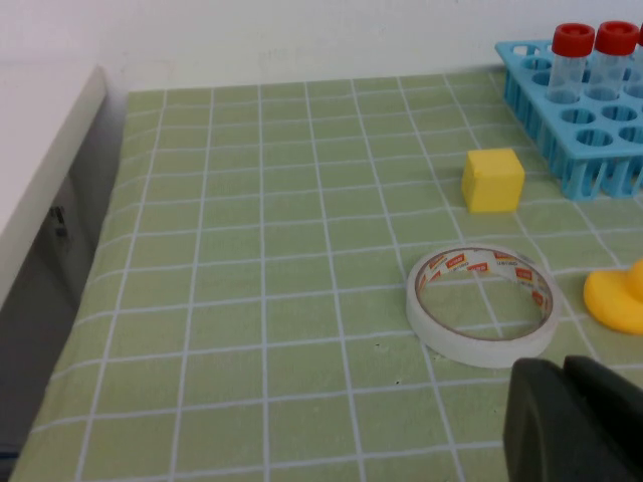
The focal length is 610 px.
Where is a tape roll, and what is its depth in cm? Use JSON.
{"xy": [472, 350], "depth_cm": 35.5}
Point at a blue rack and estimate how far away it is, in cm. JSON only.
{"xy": [588, 140], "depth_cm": 46.9}
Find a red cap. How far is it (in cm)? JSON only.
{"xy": [573, 37], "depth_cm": 45.9}
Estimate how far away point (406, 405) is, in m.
0.340
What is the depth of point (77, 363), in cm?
37.2
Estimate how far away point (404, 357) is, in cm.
36.5
